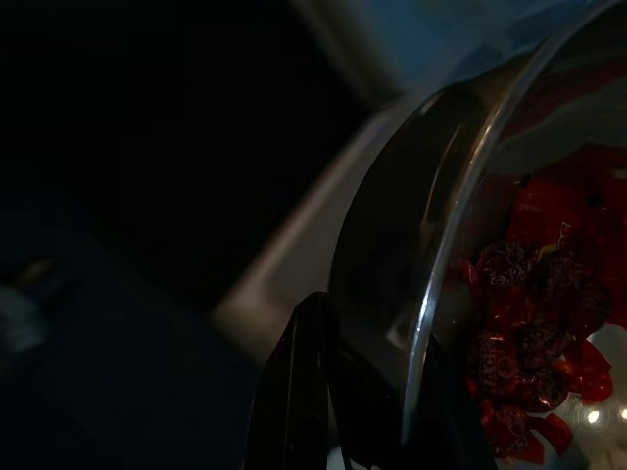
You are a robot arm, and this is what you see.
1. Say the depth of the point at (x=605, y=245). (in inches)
5.5 inches
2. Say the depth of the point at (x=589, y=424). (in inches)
6.2 inches
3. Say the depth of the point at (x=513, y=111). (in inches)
2.6 inches
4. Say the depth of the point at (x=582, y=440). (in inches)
6.1 inches
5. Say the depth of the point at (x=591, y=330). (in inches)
5.5 inches
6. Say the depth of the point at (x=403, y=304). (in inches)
2.6 inches
